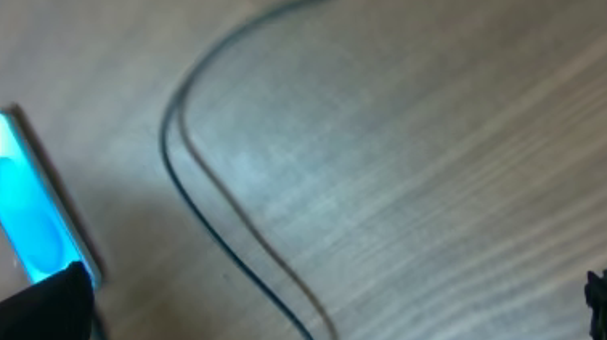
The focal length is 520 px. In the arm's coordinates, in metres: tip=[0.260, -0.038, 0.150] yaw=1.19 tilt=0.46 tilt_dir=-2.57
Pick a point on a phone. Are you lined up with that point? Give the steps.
Phone: pixel (0, 154)
Going straight down, the gripper lands at: (475, 126)
Offset right in the picture ≈ -0.336 m
Offset up in the picture ≈ -0.048 m
Picture right, in the arm's axes = (cos(yaw), sin(yaw)) = (cos(1.19), sin(1.19)) = (0.372, 0.928)
Picture up, in the arm's axes = (-sin(yaw), cos(yaw)) = (-0.928, 0.372)
Move = offset right * picture right + offset up * picture up = -0.336 * (0.372, 0.928) + (-0.048) * (-0.928, 0.372) = (-0.080, -0.330) m
Goal = tip + move = (0.260, -0.038) + (-0.080, -0.330) = (0.180, -0.368) m
Length of the move = sqrt((-0.080)^2 + (-0.330)^2) = 0.340 m
Lined up (within 0.02 m)? 0.340 >= 0.02, so no
